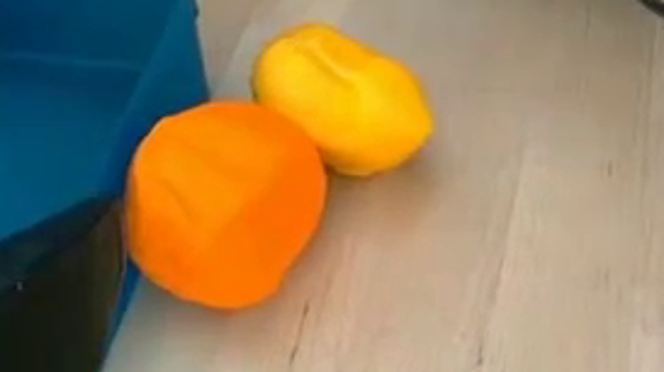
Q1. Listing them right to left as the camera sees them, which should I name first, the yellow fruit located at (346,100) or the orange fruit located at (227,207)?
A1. the yellow fruit

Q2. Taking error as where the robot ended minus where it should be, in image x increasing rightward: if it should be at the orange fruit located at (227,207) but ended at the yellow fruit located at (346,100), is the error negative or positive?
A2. positive

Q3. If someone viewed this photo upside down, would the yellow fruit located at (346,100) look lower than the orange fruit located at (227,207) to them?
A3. yes

